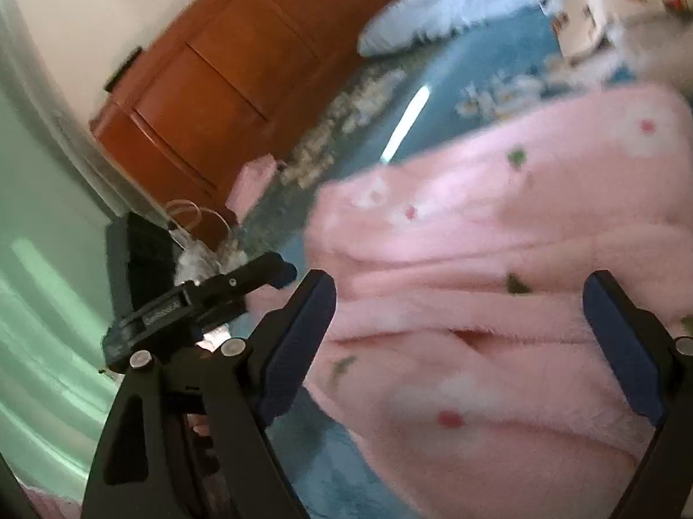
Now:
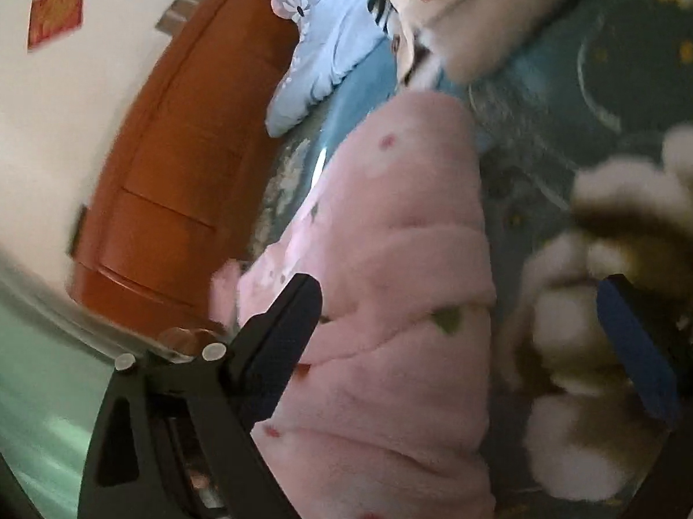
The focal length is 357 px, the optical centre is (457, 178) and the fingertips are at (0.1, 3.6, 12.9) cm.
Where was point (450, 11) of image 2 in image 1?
[650, 21]
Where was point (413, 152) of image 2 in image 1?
[674, 148]
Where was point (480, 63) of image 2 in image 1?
[687, 86]
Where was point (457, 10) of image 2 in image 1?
[659, 23]
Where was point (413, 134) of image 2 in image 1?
[671, 130]
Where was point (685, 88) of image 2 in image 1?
out of view
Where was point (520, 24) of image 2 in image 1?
out of view
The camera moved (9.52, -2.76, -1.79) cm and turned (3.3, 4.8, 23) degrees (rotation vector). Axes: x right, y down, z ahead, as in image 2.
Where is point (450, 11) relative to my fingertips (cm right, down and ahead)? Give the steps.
Match in image 1: (650, 21)
Lens distortion: too large to triangulate
Depth by eye: about 30.5 cm
Right of the camera: about -0.6 cm
Down from the camera: about -15.5 cm
Offset = (right, down, depth) - fingertips = (-0.6, -15.5, 30.5) - (0.1, 3.6, 12.9) = (-0.7, -19.1, 17.6) cm
Is that point where the fingertips would close? no
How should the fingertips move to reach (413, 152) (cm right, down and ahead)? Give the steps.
Match in image 1: (674, 148)
Lens distortion: too large to triangulate
Depth by eye: about 16.9 cm
Right of the camera = (x - centre x) * depth / focal length = (413 - 457) * 16.9 / 357 = -2.1 cm
Down from the camera = (y - centre y) * depth / focal length = (152 - 178) * 16.9 / 357 = -1.2 cm
Offset = (right, down, depth) - fingertips = (-2.1, -1.2, 16.9) - (0.1, 3.6, 12.9) = (-2.2, -4.8, 4.0) cm
Is that point where the fingertips would close? no
